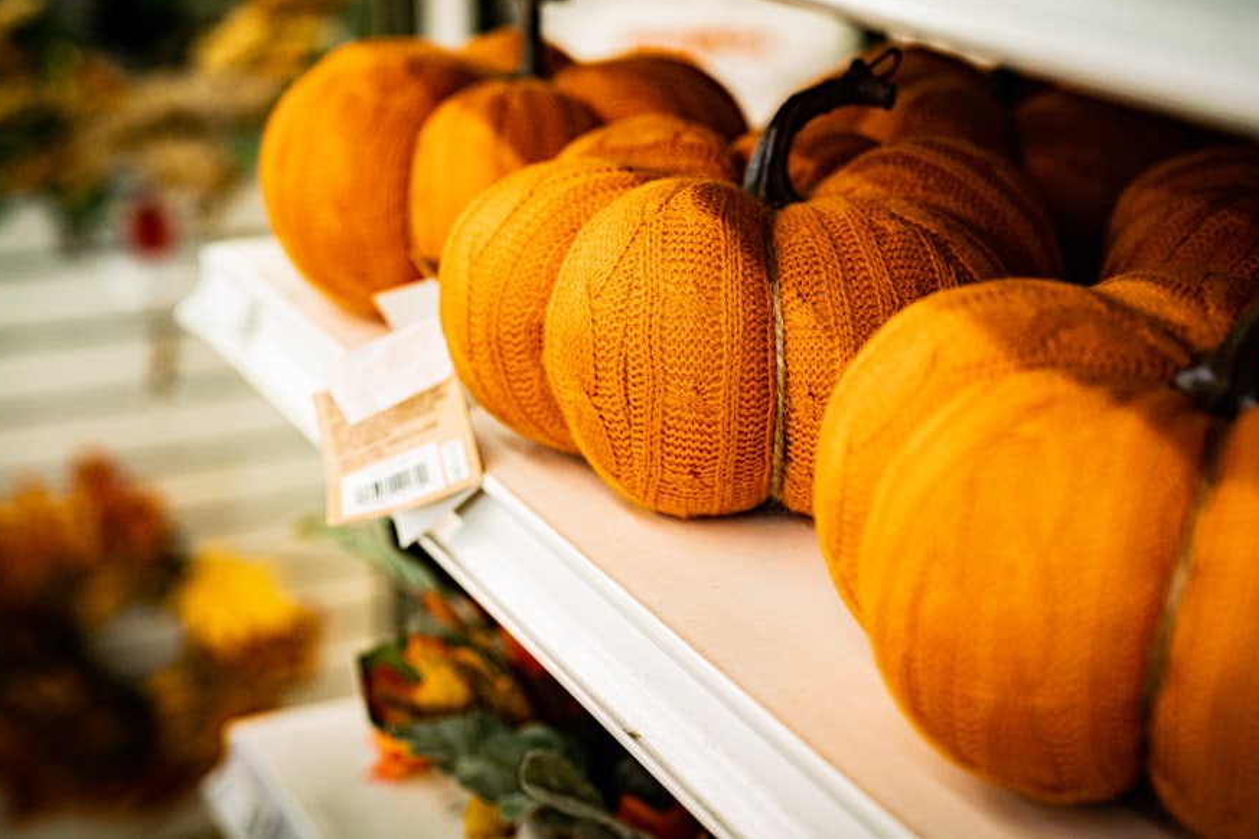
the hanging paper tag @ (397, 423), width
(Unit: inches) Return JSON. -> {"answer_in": 2.2}
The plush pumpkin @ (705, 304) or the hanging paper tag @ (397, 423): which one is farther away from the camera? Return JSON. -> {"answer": "hanging paper tag"}
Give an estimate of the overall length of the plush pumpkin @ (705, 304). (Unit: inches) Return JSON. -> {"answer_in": 7.0}
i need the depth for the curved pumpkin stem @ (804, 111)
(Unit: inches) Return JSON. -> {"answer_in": 26.0}
